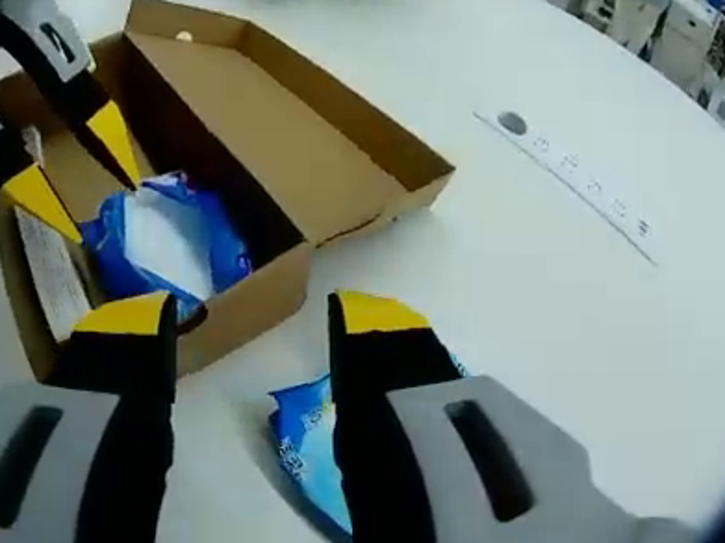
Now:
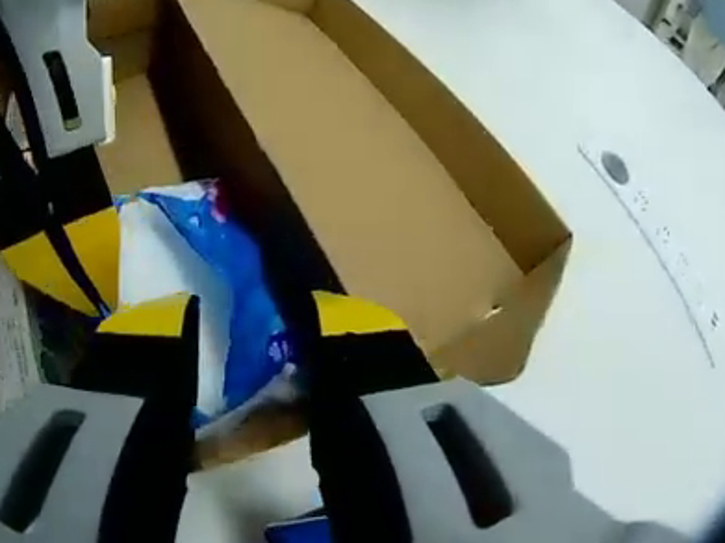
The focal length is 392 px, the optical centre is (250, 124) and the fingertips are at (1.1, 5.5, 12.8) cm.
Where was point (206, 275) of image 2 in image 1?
[188, 224]
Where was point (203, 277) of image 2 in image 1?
[186, 226]
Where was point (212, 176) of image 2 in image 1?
[180, 168]
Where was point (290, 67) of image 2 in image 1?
[226, 87]
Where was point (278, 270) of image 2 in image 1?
[237, 213]
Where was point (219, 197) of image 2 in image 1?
[189, 179]
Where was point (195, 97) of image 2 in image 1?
[161, 114]
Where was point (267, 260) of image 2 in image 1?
[230, 209]
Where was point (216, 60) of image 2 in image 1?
[173, 85]
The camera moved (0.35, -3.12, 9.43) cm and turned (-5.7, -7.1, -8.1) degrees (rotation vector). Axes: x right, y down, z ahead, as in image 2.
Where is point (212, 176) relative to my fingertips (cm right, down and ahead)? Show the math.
In image 1: (180, 168)
Lens distortion: small
With the camera's turn undone = (180, 168) rotated by (5.7, 7.1, 8.1) degrees = (227, 122)
Disparity in y = 122 - 176 = -54 px
Pixels from centre = 122 - 124 = -2 px
Depth = (focal length * move down - pixels from centre * move ahead) / disparity = (392 * (-3.12) - (-2) * 9.43) / (-54) = (-1223.04 - (-18.86)) / (-54) = -1204.18 / (-54) = 22.3 cm
Right of the camera = (x - centre x) * depth / focal length = (212 - 250) * 22.3 / 392 = -2.2 cm
Down from the camera = (y - centre y) * depth / focal length = (176 - 124) * 22.3 / 392 = 3.0 cm
From the fingertips = (right, down, depth) - fingertips = (-2.2, 3.0, 22.3) - (1.1, 5.5, 12.8) = (-3.3, -2.5, 9.5) cm
Between the fingers? no
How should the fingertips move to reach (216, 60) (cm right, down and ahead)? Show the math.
In image 1: (173, 85)
Lens distortion: small
With the camera's turn undone = (173, 85) rotated by (5.7, 7.1, 8.1) degrees = (231, 39)
Disparity in y = 39 - 60 = -21 px
Pixels from centre = 39 - 124 = -85 px
Depth = (focal length * move down - pixels from centre * move ahead) / disparity = (392 * (-3.12) - (-85) * 9.43) / (-21) = (-1223.04 - (-801.55)) / (-21) = -421.49 / (-21) = 20.1 cm
Right of the camera = (x - centre x) * depth / focal length = (216 - 250) * 20.1 / 392 = -1.7 cm
Down from the camera = (y - centre y) * depth / focal length = (60 - 124) * 20.1 / 392 = -3.3 cm
From the fingertips = (right, down, depth) - fingertips = (-1.7, -3.3, 20.1) - (1.1, 5.5, 12.8) = (-2.8, -8.8, 7.3) cm
Between the fingers? no
